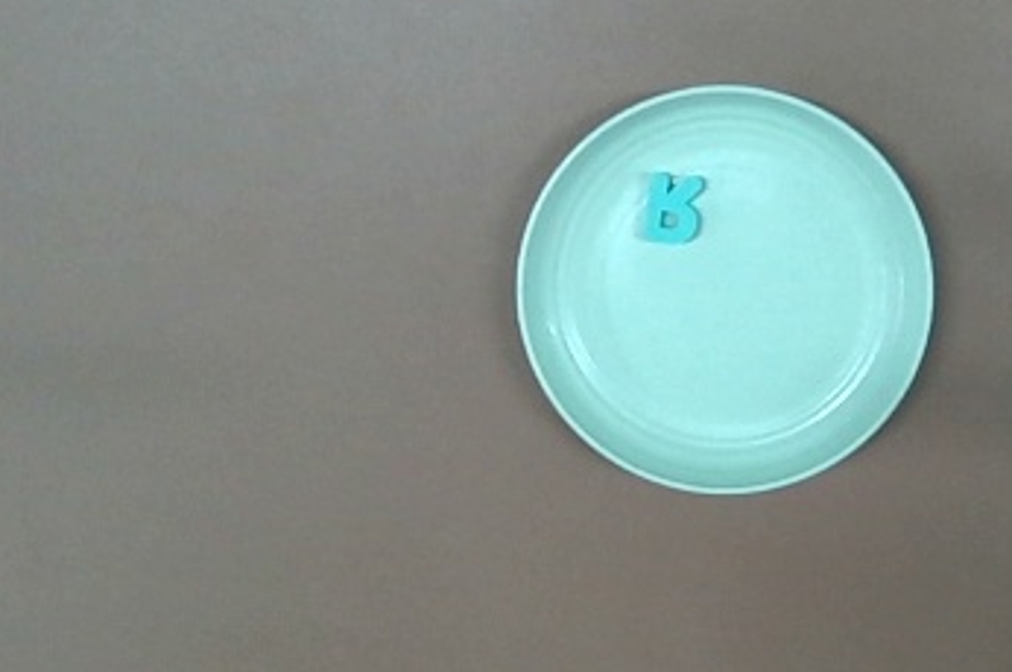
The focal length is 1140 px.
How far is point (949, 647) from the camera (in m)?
0.61
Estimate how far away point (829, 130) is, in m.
0.53
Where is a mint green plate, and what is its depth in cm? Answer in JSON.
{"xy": [723, 293], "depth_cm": 56.7}
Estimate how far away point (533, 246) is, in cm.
55.1
